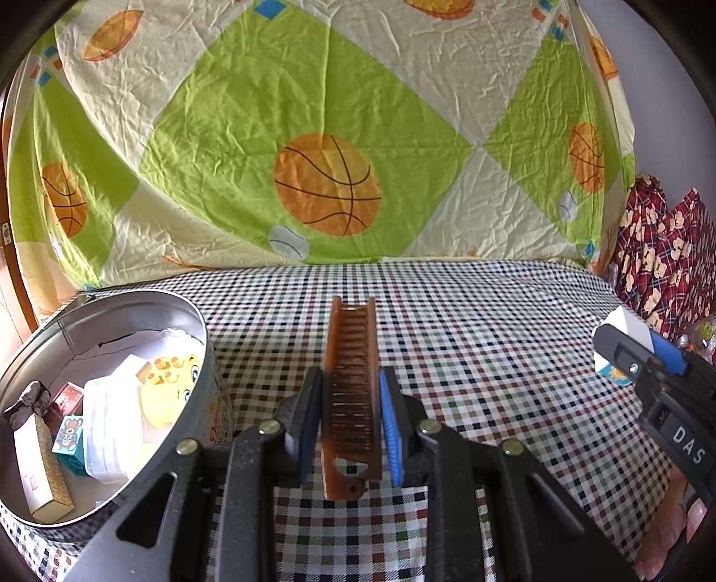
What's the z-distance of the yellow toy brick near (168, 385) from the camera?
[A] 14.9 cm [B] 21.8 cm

A

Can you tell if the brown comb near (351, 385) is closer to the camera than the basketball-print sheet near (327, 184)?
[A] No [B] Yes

B

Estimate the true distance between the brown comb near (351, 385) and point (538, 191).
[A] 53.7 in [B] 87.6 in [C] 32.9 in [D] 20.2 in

D

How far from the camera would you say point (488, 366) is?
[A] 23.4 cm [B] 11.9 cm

A

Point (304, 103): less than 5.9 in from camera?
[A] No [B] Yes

A

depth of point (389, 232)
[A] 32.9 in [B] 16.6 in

B

